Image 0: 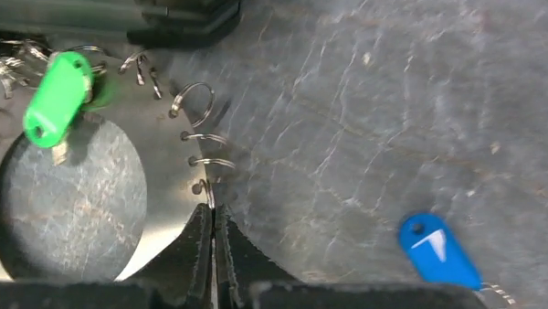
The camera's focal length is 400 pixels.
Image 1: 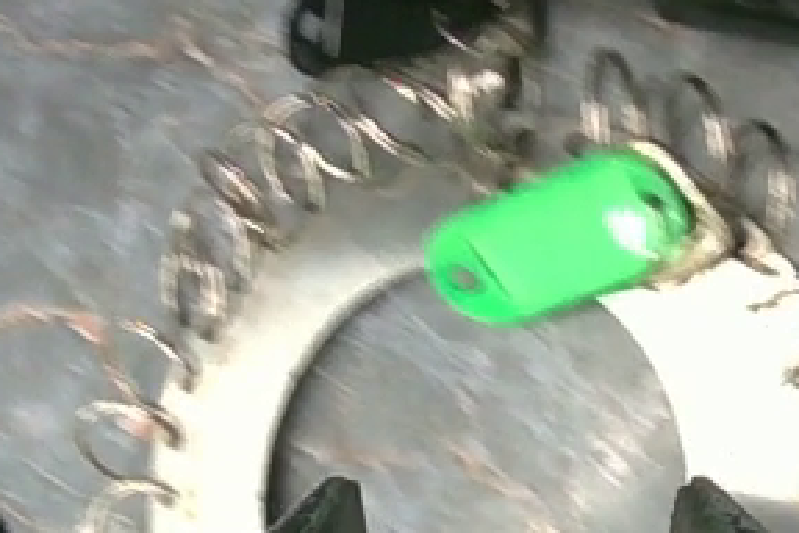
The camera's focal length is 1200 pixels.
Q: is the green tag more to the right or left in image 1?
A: right
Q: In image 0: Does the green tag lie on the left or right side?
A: left
